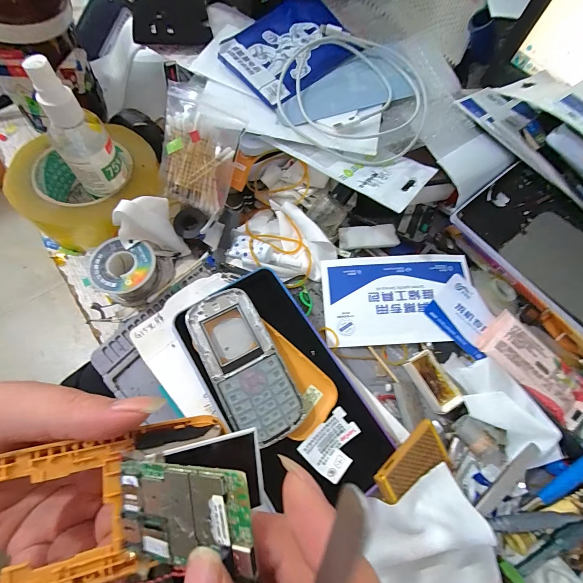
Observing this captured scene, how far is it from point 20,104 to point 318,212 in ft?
1.009

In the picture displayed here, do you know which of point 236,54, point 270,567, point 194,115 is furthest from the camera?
point 236,54

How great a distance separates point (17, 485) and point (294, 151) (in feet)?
0.957

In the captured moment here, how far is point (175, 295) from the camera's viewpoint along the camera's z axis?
272 millimetres

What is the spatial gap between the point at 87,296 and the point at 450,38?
1.543 feet

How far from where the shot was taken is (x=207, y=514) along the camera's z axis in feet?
0.338

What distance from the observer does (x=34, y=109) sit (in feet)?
0.983

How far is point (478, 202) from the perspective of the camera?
12.07 inches

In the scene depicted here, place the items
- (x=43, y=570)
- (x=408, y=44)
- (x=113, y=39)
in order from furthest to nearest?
(x=113, y=39)
(x=408, y=44)
(x=43, y=570)

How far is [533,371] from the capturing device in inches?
10.28

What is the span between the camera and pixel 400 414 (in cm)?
25.5

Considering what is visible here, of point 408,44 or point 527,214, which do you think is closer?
point 527,214

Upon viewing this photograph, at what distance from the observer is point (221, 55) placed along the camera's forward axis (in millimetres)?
296

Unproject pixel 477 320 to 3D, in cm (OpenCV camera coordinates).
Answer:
(16.8, 2.6, 27.8)

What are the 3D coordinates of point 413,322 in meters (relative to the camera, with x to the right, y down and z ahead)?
(0.109, 0.028, 0.278)

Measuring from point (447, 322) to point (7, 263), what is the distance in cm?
138.8

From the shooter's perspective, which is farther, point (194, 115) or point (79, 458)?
point (194, 115)

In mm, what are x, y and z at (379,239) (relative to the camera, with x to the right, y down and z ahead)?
(86, -51, 301)

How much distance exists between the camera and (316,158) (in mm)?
279

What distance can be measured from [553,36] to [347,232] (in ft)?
1.254

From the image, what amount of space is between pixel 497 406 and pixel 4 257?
4.724ft

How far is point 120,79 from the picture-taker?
36.5 centimetres

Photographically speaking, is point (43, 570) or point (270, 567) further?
point (43, 570)
